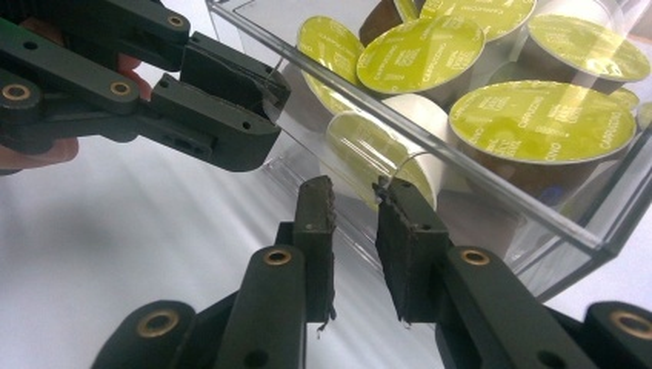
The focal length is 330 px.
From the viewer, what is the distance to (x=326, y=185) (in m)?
0.094

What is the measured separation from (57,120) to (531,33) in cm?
16.8

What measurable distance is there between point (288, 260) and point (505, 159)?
0.062m

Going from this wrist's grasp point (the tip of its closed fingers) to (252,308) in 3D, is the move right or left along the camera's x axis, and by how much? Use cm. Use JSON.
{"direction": "left", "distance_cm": 2.0}

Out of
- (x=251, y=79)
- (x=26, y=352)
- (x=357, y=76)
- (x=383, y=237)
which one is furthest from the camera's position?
(x=26, y=352)

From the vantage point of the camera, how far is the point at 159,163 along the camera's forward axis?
234mm

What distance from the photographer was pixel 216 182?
0.221m

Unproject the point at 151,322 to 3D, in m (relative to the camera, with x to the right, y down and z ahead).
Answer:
(-0.028, 0.022, 0.054)

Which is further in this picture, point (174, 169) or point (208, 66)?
point (174, 169)

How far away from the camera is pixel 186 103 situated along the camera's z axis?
0.099 meters

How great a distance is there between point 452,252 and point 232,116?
0.247 feet

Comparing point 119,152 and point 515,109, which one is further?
point 119,152

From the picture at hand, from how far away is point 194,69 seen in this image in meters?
0.125

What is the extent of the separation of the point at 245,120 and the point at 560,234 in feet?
0.289

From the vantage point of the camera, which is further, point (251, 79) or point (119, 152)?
point (119, 152)

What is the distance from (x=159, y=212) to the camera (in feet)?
0.690

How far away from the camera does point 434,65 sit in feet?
0.388

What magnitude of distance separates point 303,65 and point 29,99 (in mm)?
71

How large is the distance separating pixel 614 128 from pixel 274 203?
16.4 cm

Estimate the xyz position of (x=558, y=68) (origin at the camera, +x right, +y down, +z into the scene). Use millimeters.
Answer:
(86, -43, 121)

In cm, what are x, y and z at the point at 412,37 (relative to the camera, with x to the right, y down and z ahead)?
(3.7, -6.1, 13.8)

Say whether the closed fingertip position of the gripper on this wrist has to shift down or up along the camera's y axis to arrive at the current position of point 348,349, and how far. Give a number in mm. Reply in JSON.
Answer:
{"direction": "down", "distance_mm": 70}

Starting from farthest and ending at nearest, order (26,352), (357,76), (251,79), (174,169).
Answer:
(174,169), (26,352), (357,76), (251,79)

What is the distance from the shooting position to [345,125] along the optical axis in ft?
0.335

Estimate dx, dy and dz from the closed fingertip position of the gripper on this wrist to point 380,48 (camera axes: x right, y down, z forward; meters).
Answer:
(0.015, -0.067, 0.031)

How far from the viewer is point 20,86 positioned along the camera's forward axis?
0.274ft

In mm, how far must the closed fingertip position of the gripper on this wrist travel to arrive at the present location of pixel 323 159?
20
